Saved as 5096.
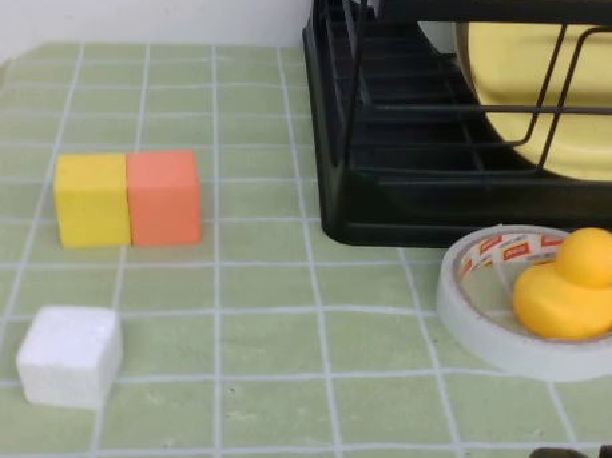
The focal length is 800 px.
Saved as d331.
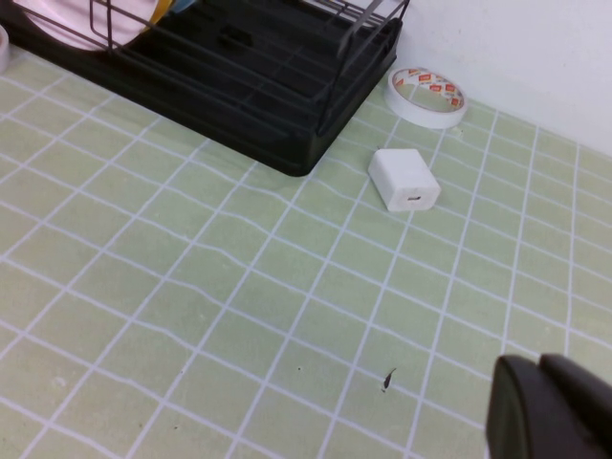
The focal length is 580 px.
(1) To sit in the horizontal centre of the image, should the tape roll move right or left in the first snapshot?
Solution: left
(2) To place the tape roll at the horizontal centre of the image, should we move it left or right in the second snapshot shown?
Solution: left
